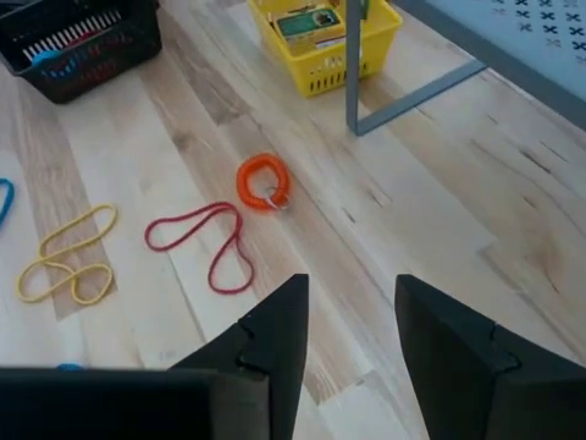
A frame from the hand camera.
Is it the surface at x=560, y=181 or the surface at x=402, y=121 that's farther from the camera?
The surface at x=402, y=121 is deeper.
Which is nearer to us in this shot, the surface at x=31, y=76 or the surface at x=154, y=286?
The surface at x=154, y=286 is closer.
how much behind the surface at x=43, y=311 is the surface at x=73, y=103
Give it in millimeters.
Estimated 127 millimeters.
Calculate the distance from the surface at x=43, y=311 to the surface at x=560, y=181. Give it in millimeters.
Looks like 416 millimeters.
